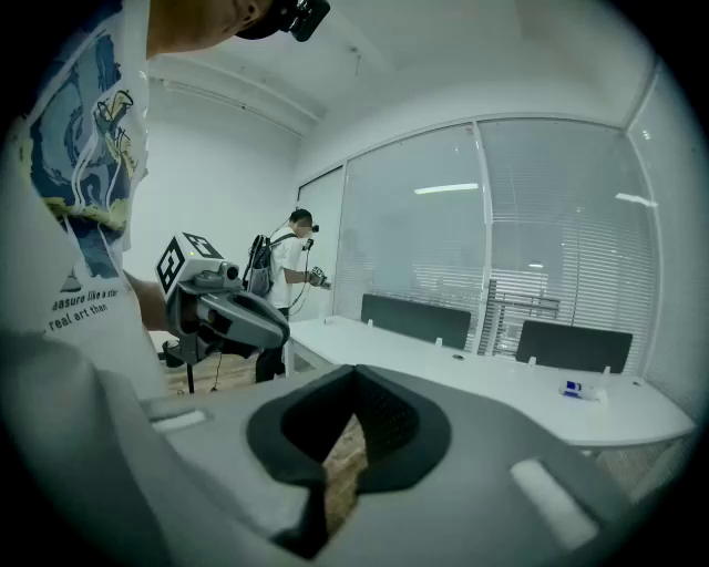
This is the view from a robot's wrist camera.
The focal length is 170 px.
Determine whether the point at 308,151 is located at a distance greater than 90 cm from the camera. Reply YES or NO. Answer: YES
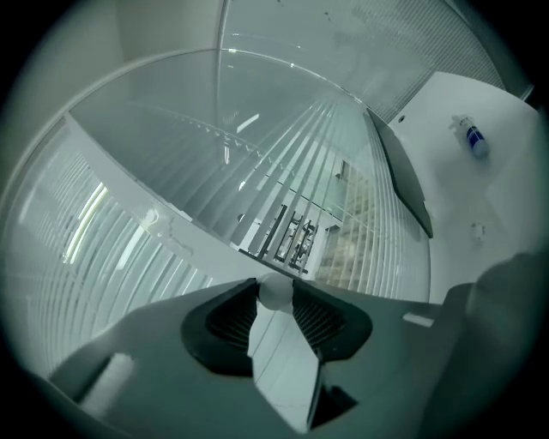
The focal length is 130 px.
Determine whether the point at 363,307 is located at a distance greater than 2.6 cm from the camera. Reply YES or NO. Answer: YES
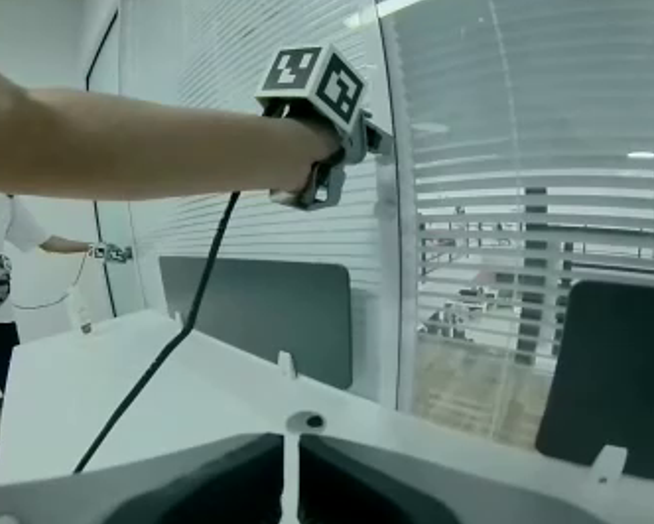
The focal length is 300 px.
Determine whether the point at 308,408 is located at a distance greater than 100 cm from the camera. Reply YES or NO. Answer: NO
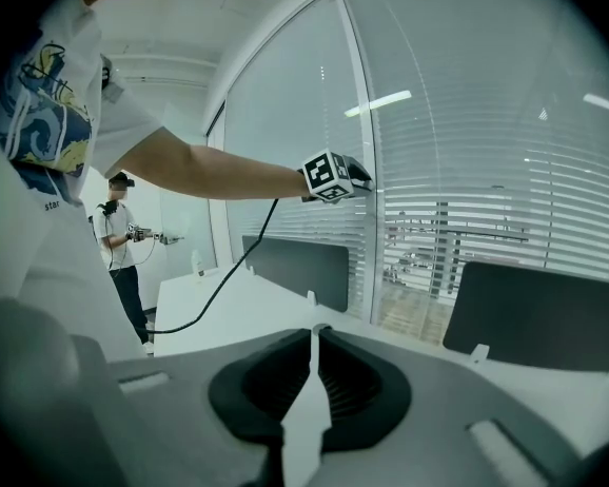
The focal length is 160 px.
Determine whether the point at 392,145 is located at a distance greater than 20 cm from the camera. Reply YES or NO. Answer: YES
